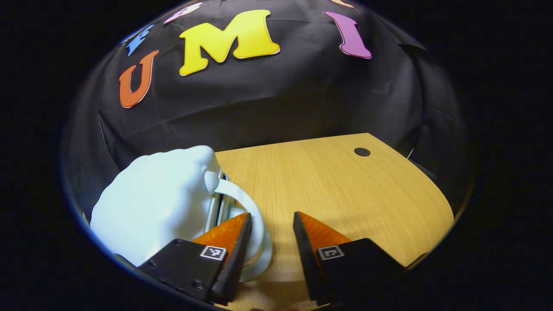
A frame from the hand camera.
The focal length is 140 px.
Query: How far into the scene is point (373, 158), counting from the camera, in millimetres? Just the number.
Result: 316
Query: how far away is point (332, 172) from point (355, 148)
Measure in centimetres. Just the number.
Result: 15.2
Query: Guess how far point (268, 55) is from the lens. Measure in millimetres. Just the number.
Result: 297
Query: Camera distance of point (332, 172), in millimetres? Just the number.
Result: 297
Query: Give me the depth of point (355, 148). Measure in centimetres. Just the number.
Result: 37.1
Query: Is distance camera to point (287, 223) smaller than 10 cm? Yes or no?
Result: no
